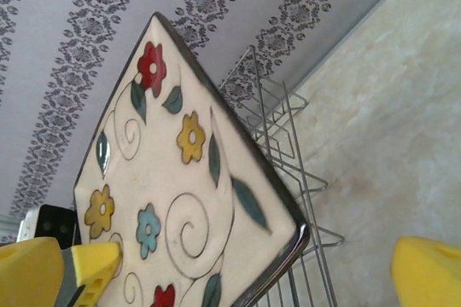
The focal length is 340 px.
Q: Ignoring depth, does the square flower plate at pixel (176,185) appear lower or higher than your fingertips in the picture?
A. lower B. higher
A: B
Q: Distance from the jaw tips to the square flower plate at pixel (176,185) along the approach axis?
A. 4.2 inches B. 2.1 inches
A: A
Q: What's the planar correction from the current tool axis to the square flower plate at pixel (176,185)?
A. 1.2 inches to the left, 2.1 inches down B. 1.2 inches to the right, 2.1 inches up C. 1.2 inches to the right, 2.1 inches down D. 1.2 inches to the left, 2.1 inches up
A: A
